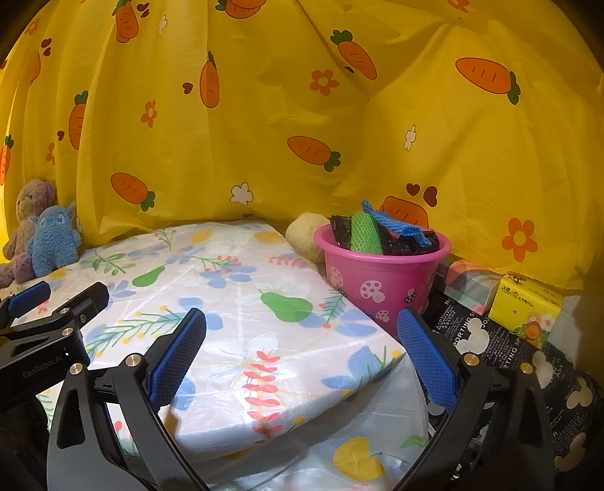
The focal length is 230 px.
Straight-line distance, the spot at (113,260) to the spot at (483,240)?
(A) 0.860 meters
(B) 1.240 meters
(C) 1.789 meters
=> A
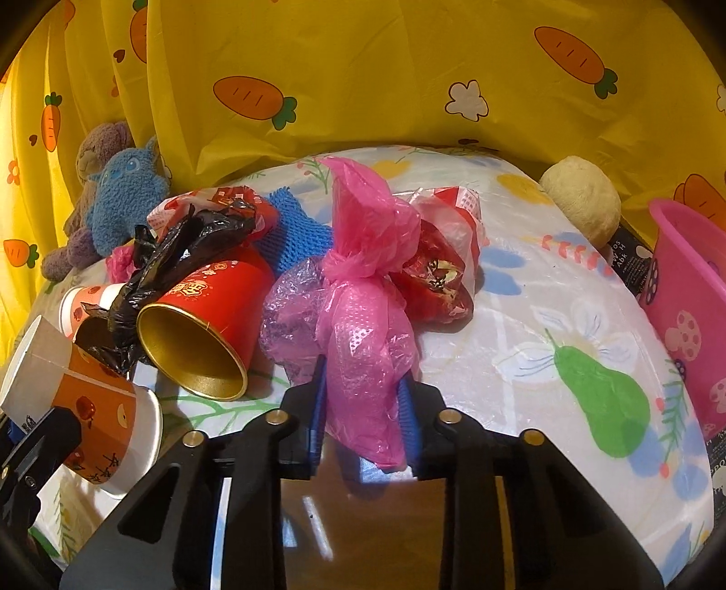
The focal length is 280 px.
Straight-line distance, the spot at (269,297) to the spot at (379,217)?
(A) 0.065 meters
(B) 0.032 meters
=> A
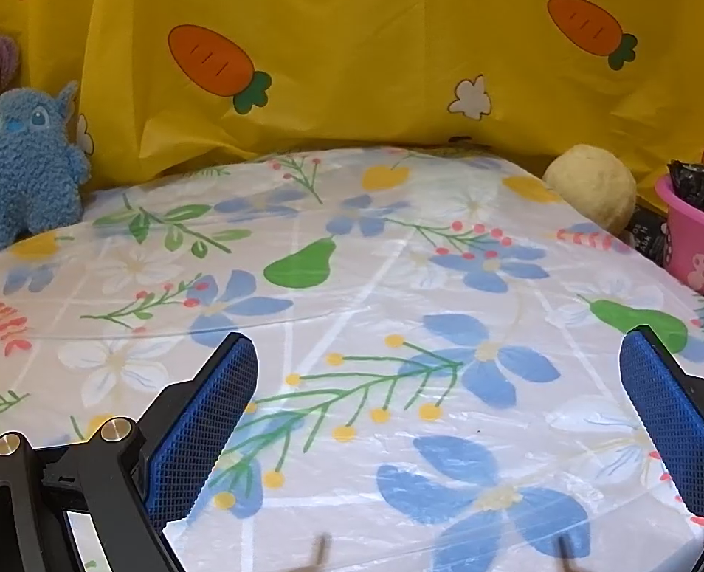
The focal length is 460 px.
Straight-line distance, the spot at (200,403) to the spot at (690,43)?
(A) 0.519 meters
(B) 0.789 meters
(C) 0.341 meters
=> B
